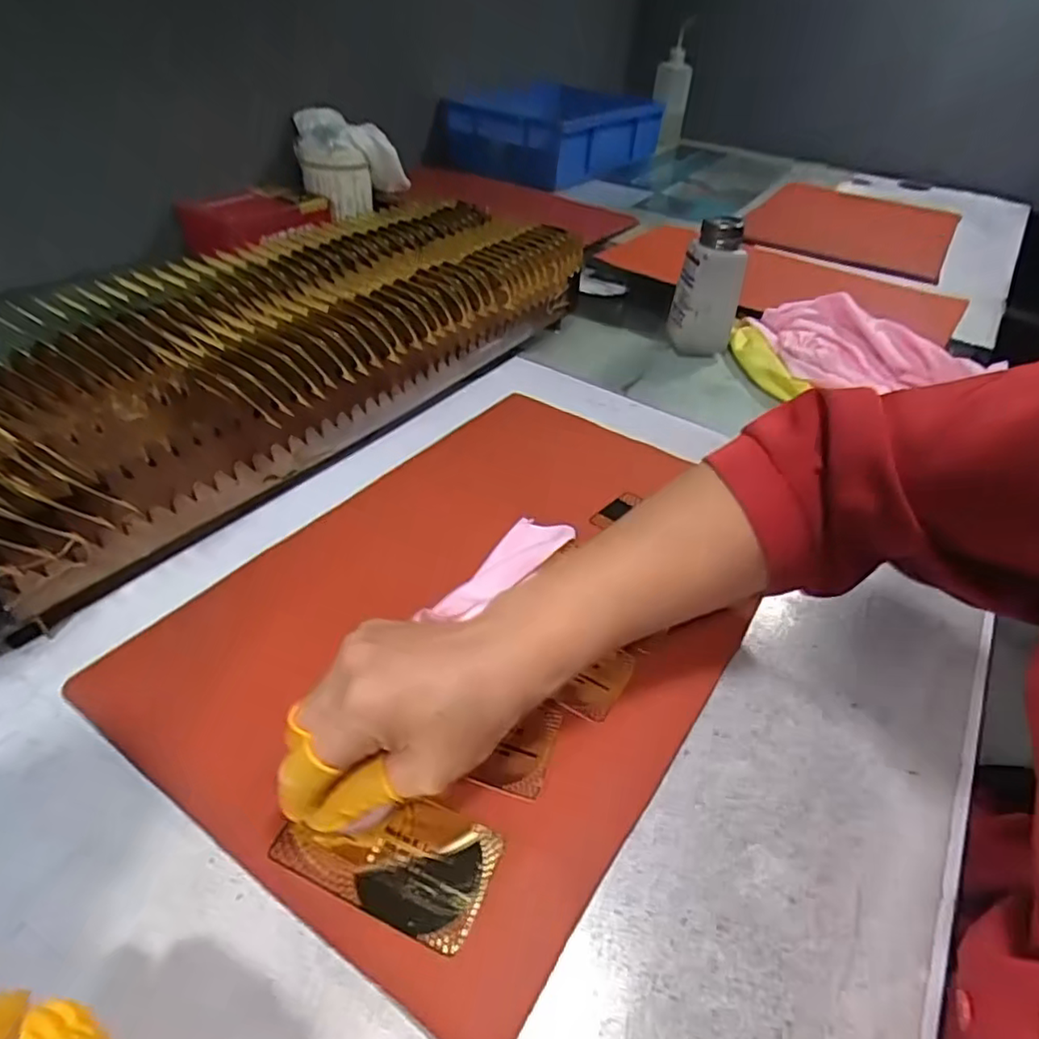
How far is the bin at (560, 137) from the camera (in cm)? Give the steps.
Edge pixels: (435, 113), (655, 152)
Physical span ≈ 40.3 cm
Apparent span = √((655 − 435)² + (152 − 113)²) = 223 px
Focal length ≈ 640 px
Distance from the camera = focal length × physical span ÷ apparent span = 640 × 40.3 ÷ 223 = 115.7 cm
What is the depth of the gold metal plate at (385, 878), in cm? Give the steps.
Edge pixels: (283, 826), (471, 927)
Physical span ≈ 8.8 cm
Apparent span = √((471 − 283)² + (927 − 826)²) = 213 px
Distance from the camera = focal length × physical span ÷ apparent span = 640 × 8.8 ÷ 213 = 26.4 cm
